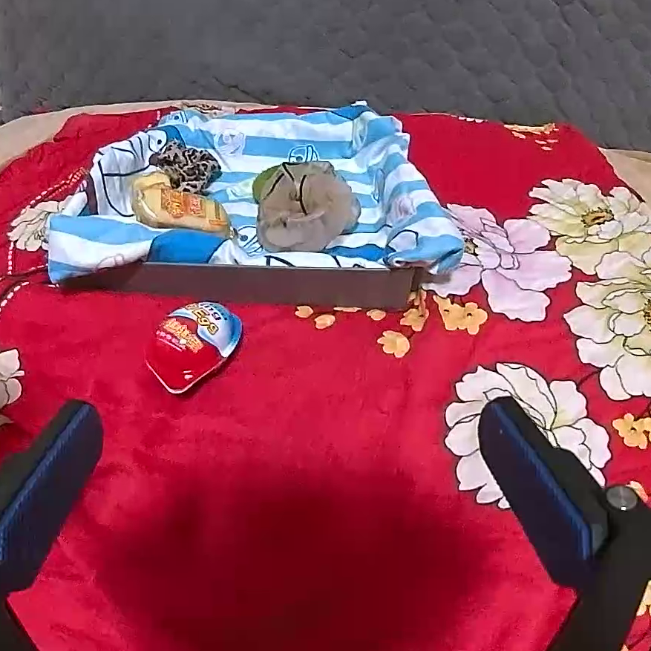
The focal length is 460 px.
If the picture were mirrored horizontally, on which side of the red egg-shaped candy pack would the grey-brown fuzzy scrunchie at [306, 207] show up, right or left?
Answer: left
With y growing downward, would a filter keeping objects whose y is smaller than the y of the red egg-shaped candy pack keep the grey-brown fuzzy scrunchie at [306, 207]?
Answer: yes
If a level laser beam moves downward across the image from its top, which of the red egg-shaped candy pack or the grey-brown fuzzy scrunchie at [306, 207] does it cross first?
Answer: the grey-brown fuzzy scrunchie
If a crop box centered on the leopard-print scrunchie at [188, 162] were slid until it was centered on the grey-brown fuzzy scrunchie at [306, 207], would it slide left or right?
Answer: right
Want the red egg-shaped candy pack closer to the image centre? Push it from which side, right or left?
Answer: left
